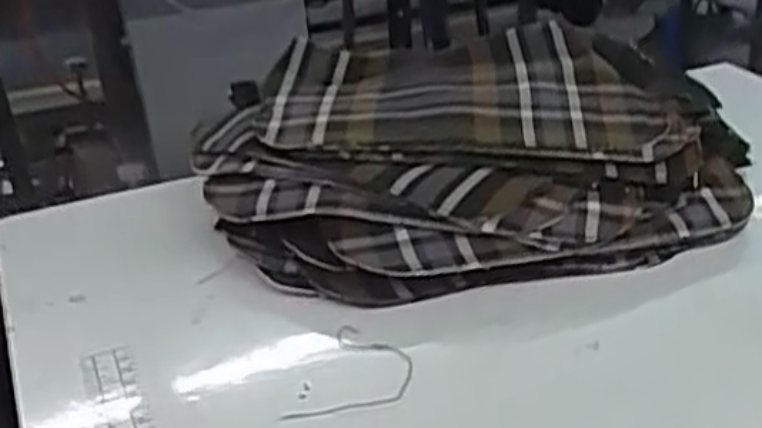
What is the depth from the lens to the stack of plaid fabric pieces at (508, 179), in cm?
53.4
